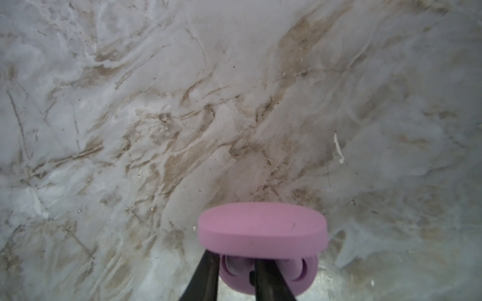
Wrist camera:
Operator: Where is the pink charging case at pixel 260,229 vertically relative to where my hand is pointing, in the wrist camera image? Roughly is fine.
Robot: up 3 cm
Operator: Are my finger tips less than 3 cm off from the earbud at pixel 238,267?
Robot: yes
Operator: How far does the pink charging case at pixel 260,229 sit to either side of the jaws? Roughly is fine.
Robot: right 1 cm
